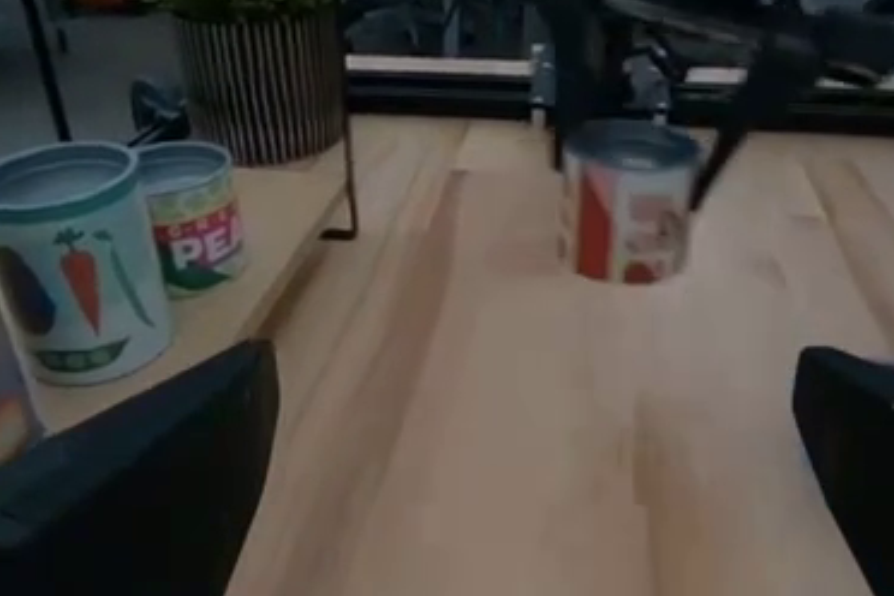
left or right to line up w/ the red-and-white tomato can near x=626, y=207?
right
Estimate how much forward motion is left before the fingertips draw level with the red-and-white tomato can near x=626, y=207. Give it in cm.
25
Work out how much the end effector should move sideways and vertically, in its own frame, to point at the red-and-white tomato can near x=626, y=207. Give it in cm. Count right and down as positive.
[6, 5]
